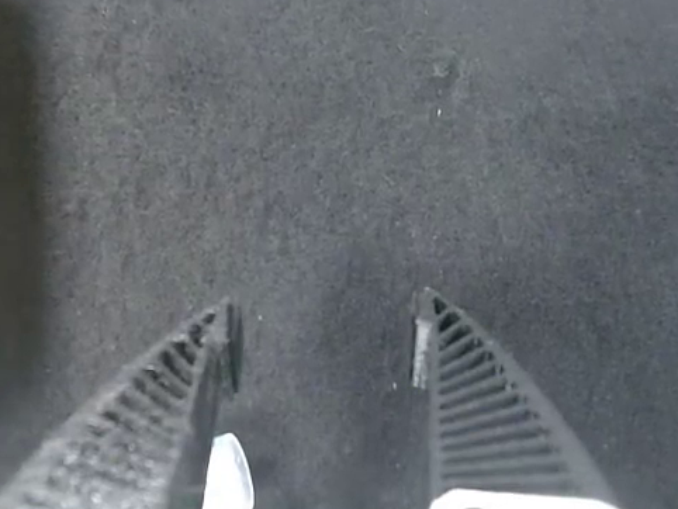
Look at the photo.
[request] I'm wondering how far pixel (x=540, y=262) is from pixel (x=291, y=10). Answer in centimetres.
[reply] around 10.7cm
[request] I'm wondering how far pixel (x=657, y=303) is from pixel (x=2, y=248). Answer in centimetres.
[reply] around 18.3cm
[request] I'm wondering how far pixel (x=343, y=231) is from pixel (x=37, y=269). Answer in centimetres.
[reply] around 8.6cm
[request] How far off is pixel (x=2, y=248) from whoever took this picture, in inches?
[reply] around 6.9in
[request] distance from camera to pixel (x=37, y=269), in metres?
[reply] around 0.173m
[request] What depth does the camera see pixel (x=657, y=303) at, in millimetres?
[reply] around 183mm
